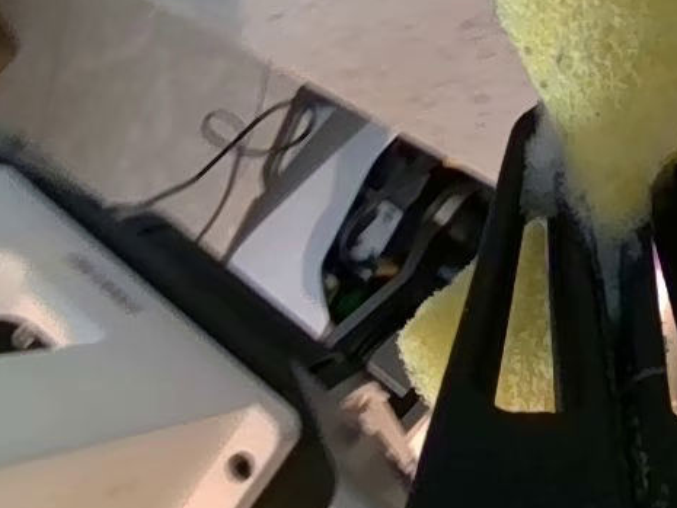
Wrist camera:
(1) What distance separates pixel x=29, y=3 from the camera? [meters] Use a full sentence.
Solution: From the viewpoint of this photo, pixel x=29, y=3 is 1.68 meters away.
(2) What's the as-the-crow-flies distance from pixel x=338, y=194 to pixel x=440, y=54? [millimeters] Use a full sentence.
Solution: Pixel x=338, y=194 and pixel x=440, y=54 sit about 829 millimeters from each other.
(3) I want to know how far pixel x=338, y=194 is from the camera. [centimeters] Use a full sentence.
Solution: Seen from the camera, pixel x=338, y=194 lies at a depth of 113 centimeters.
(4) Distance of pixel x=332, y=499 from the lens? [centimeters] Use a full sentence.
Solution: Pixel x=332, y=499 lies at roughly 38 centimeters from the camera.
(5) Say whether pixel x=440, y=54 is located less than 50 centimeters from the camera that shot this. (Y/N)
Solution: Y
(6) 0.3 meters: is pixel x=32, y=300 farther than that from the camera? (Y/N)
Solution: Y
